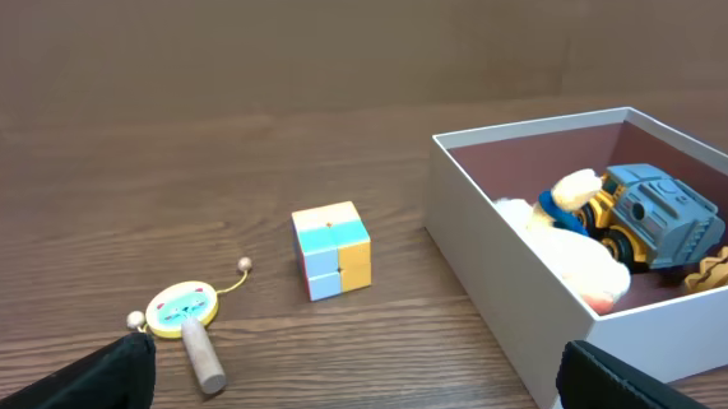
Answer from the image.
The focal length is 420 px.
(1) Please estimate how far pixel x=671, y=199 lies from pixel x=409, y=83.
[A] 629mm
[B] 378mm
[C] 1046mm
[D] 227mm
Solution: [B]
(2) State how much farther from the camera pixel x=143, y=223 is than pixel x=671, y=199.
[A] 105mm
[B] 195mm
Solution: [A]
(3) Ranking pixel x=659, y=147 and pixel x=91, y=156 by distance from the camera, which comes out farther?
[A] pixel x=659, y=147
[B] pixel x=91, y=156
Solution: [B]
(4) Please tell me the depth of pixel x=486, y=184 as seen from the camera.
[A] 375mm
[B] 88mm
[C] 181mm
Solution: [A]
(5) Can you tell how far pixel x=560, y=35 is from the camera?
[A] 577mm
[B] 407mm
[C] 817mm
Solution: [A]
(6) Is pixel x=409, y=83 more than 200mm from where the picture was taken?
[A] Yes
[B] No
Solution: [A]
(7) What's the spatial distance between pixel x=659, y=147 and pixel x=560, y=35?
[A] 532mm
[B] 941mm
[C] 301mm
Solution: [C]
